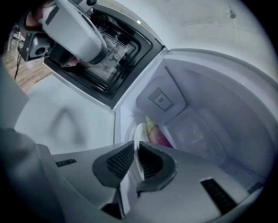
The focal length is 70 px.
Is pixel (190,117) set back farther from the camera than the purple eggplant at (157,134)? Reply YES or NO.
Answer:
YES
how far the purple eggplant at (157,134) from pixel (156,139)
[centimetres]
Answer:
approx. 1.1 centimetres
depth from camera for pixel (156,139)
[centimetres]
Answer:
approx. 13.7 centimetres
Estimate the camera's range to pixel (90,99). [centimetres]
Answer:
approx. 19.1 centimetres
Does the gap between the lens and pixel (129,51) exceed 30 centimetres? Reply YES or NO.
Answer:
NO
